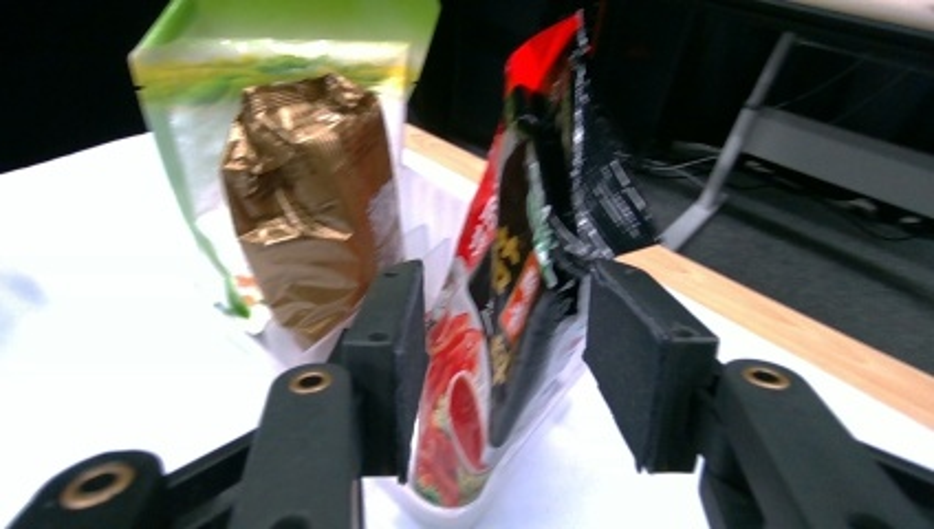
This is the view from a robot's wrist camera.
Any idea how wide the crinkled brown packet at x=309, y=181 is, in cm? Close to 7.7 cm.
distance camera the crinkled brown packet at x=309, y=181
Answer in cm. Close to 19.8 cm.
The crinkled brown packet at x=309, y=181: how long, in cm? around 11.6 cm
